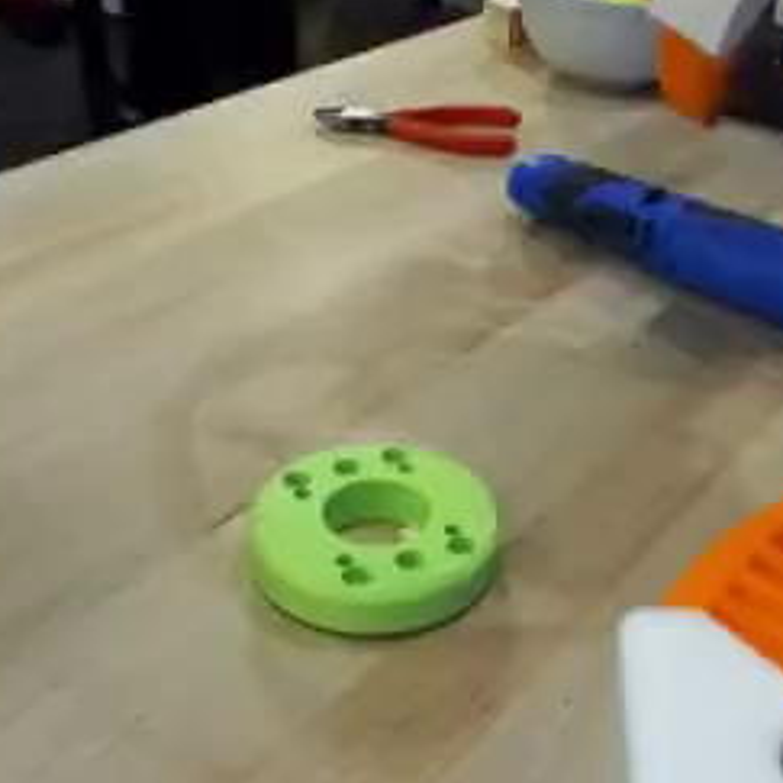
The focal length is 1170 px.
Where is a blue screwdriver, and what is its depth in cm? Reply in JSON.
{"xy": [742, 259], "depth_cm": 57.8}
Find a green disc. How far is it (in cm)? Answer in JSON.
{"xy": [375, 542], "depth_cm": 43.0}
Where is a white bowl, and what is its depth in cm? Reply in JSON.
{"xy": [591, 33], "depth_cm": 83.2}
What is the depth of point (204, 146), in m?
0.723
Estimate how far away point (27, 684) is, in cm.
36.7
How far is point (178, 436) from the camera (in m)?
0.479
